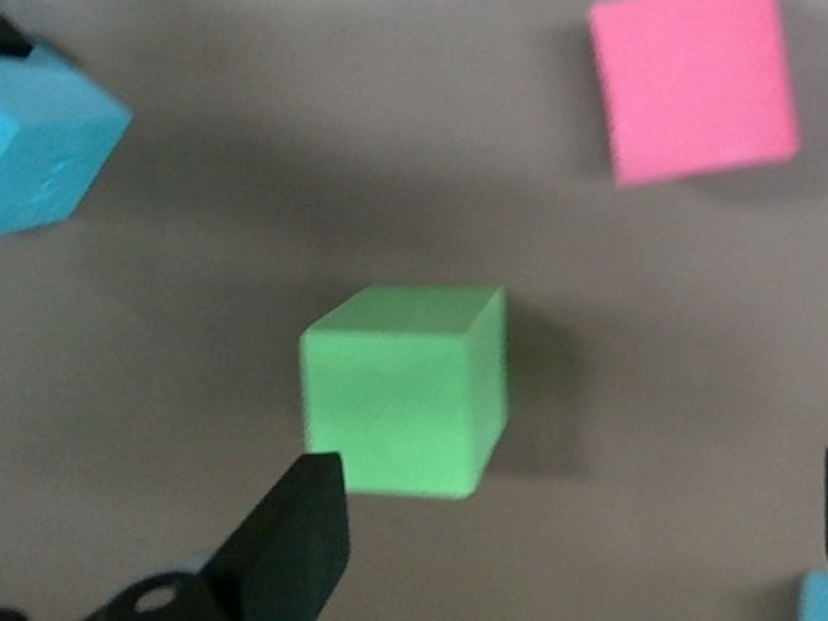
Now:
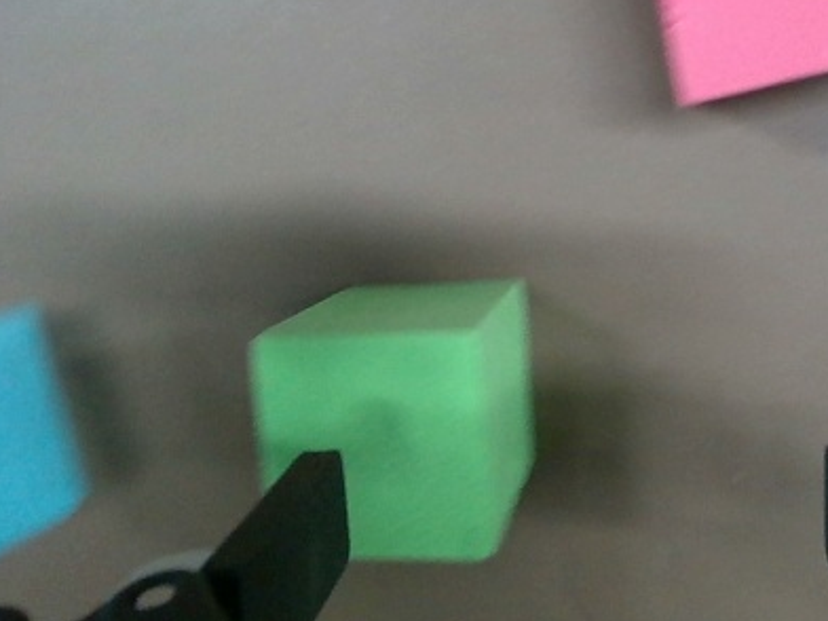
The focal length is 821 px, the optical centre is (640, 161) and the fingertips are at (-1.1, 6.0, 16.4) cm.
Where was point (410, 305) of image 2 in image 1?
[416, 306]
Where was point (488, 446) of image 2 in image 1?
[472, 415]
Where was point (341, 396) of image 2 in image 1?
[363, 375]
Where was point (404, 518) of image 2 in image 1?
[404, 465]
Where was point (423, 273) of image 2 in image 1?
[425, 275]
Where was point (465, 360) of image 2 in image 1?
[457, 355]
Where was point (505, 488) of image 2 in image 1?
[485, 444]
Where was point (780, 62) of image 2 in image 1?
[690, 158]
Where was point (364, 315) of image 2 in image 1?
[381, 314]
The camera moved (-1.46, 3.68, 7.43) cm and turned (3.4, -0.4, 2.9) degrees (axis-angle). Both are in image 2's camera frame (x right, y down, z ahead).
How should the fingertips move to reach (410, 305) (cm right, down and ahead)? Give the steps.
Same point in image 1: (416, 306)
Lens distortion: small
Corrected for the turn = (416, 306) rotated by (-3.4, 0.4, -2.9) degrees = (428, 368)
Parallax in y = 368 − 305 = 63 px
Pixels from centre = 368 − 161 = 207 px
Depth = (focal length × move down − pixels from centre × move ahead) / parallax = (821 × 3.68 − 207 × 7.43) / 63 = (3021.28 − 1538.01) / 63 = 1483.27 / 63 = 23.5 cm
Right of the camera = (x − centre x) × depth / focal length = (410 − 640) × 23.5 / 821 = -6.6 cm
Down from the camera = (y − centre y) × depth / focal length = (305 − 161) × 23.5 / 821 = 4.1 cm
Offset = (right, down, depth) − fingertips = (-6.6, 4.1, 23.5) − (-1.1, 6.0, 16.4) = (-5.5, -1.9, 7.1) cm
Between the fingers? no
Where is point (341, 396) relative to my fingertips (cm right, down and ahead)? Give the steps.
Same point in image 1: (363, 375)
Lens distortion: small
Corrected for the turn = (363, 375) rotated by (-3.4, 0.4, -2.9) degrees = (377, 441)
Parallax in y = 441 − 396 = 45 px
Pixels from centre = 441 − 161 = 280 px
Depth = (focal length × move down − pixels from centre × move ahead) / parallax = (821 × 3.68 − 280 × 7.43) / 45 = (3021.28 − 2080.4) / 45 = 940.88 / 45 = 20.9 cm
Right of the camera = (x − centre x) × depth / focal length = (341 − 640) × 20.9 / 821 = -7.6 cm
Down from the camera = (y − centre y) × depth / focal length = (396 − 161) × 20.9 / 821 = 6.0 cm
Offset = (right, down, depth) − fingertips = (-7.6, 6.0, 20.9) − (-1.1, 6.0, 16.4) = (-6.5, 0.0, 4.5) cm
Between the fingers? no
